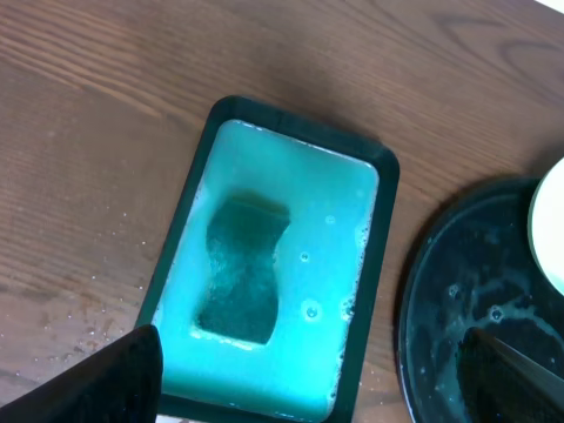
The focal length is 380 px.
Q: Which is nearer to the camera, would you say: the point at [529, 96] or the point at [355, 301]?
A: point at [355, 301]
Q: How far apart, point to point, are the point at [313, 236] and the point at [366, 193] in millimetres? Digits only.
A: 72
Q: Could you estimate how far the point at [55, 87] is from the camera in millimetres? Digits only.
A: 367
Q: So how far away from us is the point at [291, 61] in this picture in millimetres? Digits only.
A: 416
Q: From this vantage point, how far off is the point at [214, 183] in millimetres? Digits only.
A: 364
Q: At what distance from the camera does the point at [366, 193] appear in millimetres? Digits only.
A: 385
